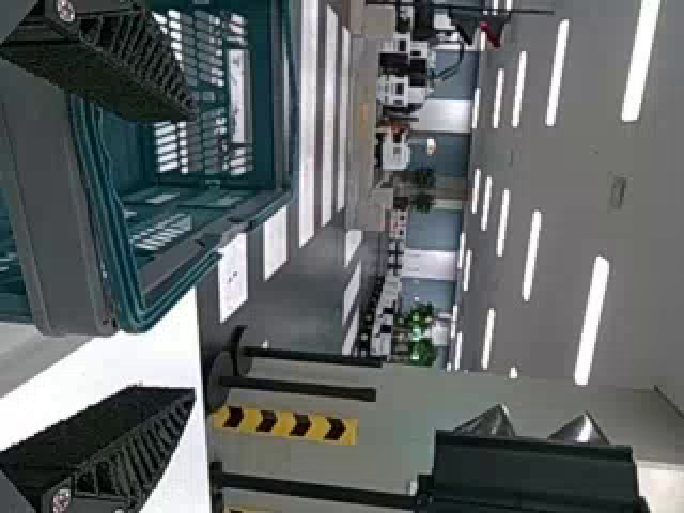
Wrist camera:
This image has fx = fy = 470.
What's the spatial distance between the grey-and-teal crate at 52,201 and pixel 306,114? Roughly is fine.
13 feet
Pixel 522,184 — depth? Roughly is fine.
24 feet
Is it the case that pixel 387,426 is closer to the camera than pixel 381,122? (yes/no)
yes
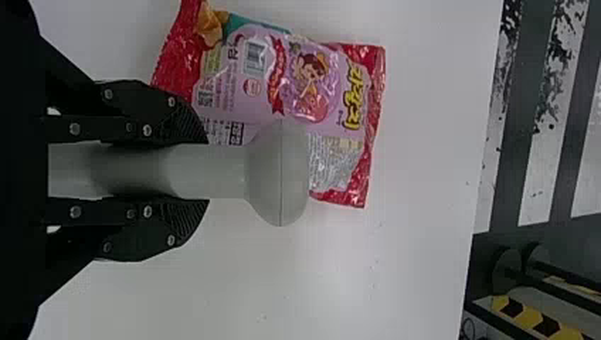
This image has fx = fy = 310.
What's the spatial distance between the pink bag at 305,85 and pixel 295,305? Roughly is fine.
1 foot
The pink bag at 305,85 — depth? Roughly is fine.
1 foot
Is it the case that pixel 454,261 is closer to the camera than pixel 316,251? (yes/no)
no
